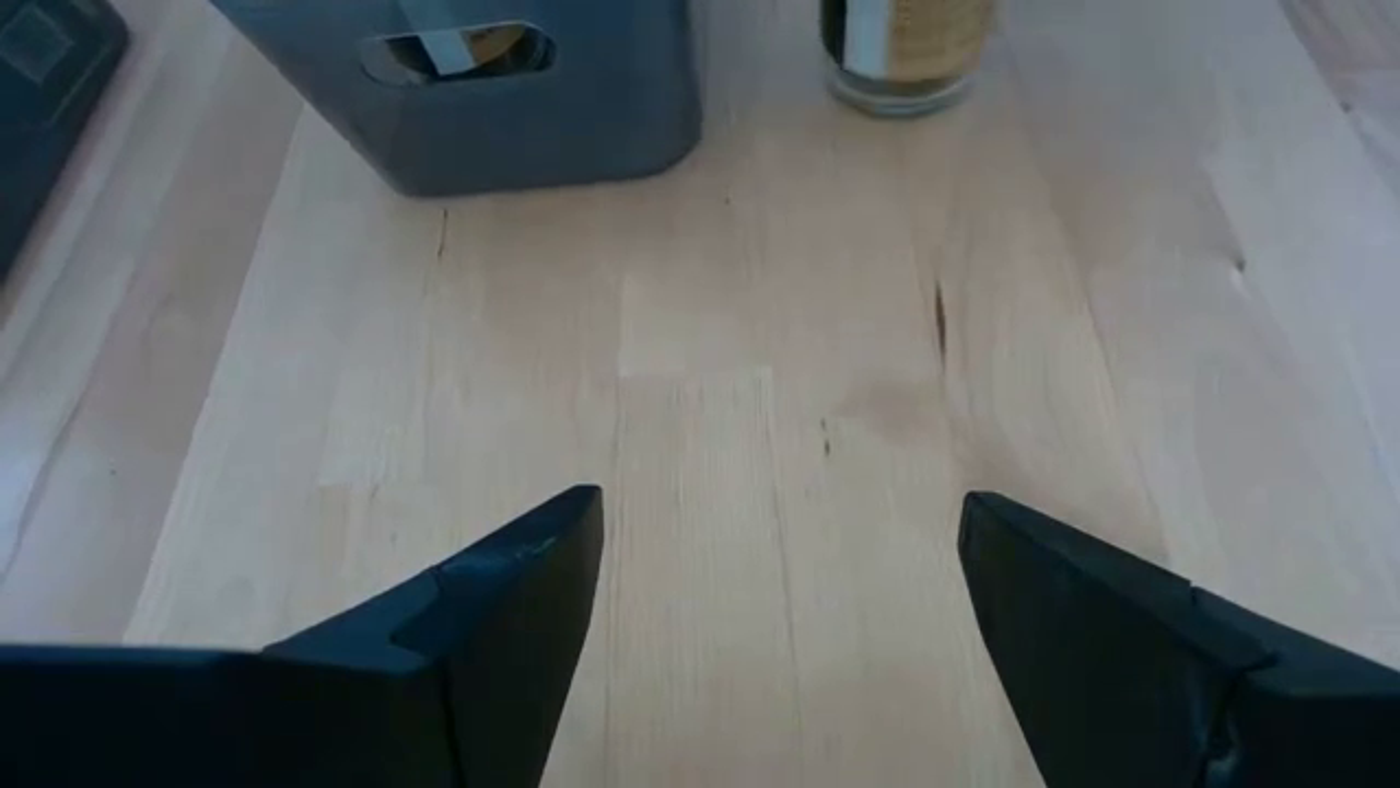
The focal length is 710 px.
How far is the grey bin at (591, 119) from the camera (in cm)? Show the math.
Real size ≈ 12.0 cm
Edge pixels: (305, 98), (698, 98)
Size in pixels = 698 − 305 = 393 px
Distance from the camera = focal length × real size ÷ size in pixels = 710 × 12.0 ÷ 393 = 21.7 cm
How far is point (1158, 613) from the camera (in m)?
0.067
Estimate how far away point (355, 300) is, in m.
0.239
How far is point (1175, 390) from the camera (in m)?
0.190
